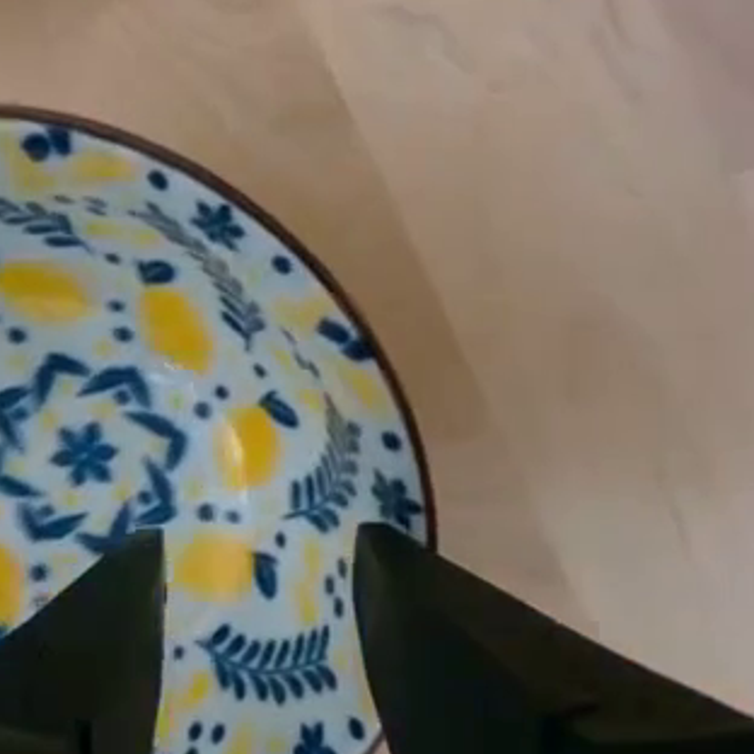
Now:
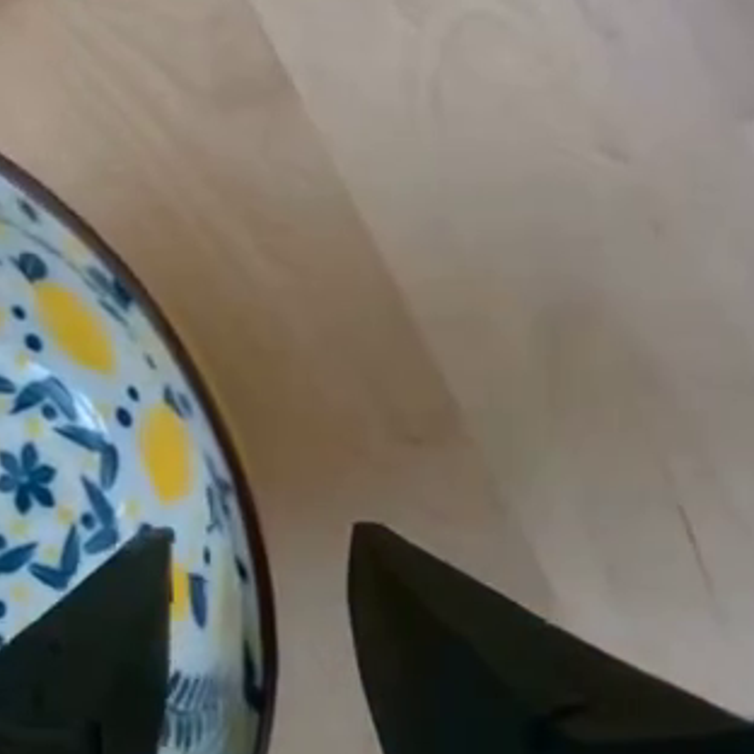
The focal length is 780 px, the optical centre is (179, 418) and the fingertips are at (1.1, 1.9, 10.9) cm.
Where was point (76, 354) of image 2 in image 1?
[166, 349]
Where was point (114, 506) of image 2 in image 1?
[175, 486]
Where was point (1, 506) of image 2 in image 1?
[54, 478]
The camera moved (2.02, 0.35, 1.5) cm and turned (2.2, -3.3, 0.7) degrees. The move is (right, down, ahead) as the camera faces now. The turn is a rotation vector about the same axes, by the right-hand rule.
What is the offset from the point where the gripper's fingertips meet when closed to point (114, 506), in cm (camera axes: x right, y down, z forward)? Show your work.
Match in image 1: (175, 486)
Lens distortion: small
Without the rotation = (175, 486) rotated by (-2.2, 3.3, -0.7) degrees = (221, 516)
Disparity in x = 221 − 114 = 107 px
Pixels from centre = 221 − 179 = 42 px
Depth = (focal length × move right − pixels from centre × move ahead) / disparity = (780 × 2.02 − 42 × 1.5) / 107 = (1575.6 − 63) / 107 = 1512.6 / 107 = 14.1 cm
Right of the camera = (x − centre x) × depth / focal length = (114 − 179) × 14.1 / 780 = -1.2 cm
Down from the camera = (y − centre y) × depth / focal length = (506 − 418) × 14.1 / 780 = 1.6 cm
Offset = (right, down, depth) − fingertips = (-1.2, 1.6, 14.1) − (1.1, 1.9, 10.9) = (-2.3, -0.3, 3.2) cm
Is that point where the fingertips would close? no
